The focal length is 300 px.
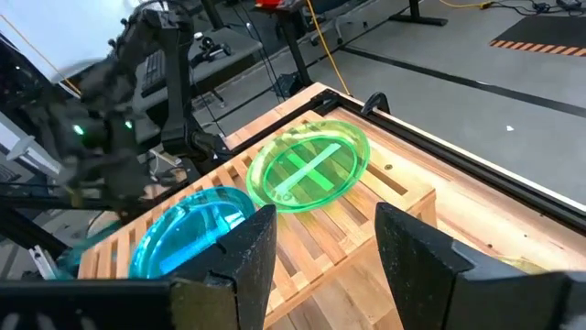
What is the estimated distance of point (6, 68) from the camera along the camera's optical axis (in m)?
2.778

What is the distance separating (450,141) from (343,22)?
2503mm

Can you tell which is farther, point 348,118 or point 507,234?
point 348,118

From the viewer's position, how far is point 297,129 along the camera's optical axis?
434 millimetres

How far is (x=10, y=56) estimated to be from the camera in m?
2.721

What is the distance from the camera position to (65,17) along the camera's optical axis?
258.8 centimetres

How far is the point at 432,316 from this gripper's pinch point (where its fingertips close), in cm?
4.8

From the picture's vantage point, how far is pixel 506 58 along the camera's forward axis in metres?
2.210

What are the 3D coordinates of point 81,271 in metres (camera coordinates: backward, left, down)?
(-0.397, 0.295, 0.143)

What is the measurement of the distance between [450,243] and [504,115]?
2.131 m

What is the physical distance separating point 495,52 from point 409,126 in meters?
2.293

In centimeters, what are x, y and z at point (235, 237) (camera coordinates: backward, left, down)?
(-7.7, 1.6, 1.9)

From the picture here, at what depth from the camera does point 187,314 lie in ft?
0.129

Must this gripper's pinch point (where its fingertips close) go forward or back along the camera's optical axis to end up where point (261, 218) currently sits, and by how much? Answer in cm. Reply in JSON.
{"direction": "back", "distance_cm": 1.9}

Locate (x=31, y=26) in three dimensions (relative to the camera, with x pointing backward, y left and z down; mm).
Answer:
(-2527, 2295, -1187)

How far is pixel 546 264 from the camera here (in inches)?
14.25

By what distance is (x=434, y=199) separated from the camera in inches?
11.92

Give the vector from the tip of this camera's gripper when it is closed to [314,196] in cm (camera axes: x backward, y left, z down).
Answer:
(-22.9, -0.6, 1.7)

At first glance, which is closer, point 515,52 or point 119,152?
point 119,152

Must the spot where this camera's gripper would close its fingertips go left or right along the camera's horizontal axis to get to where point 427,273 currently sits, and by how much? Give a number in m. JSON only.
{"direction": "right", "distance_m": 0.020}

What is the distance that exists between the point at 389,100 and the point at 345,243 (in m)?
2.251

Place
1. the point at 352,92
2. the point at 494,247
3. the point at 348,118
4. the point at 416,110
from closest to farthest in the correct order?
the point at 494,247 → the point at 348,118 → the point at 416,110 → the point at 352,92

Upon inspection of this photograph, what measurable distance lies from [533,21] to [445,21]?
2.581 feet

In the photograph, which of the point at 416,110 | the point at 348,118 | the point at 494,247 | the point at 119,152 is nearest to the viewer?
the point at 494,247

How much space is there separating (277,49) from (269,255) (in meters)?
3.870

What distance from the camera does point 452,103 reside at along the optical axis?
6.722 feet
